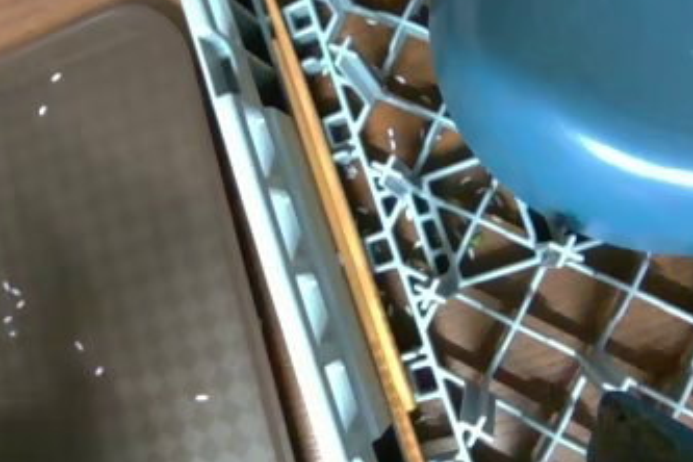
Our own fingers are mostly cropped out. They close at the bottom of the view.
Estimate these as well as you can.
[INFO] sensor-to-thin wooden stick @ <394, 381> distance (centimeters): 32.4
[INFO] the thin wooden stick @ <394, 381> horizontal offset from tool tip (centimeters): right: 5.6
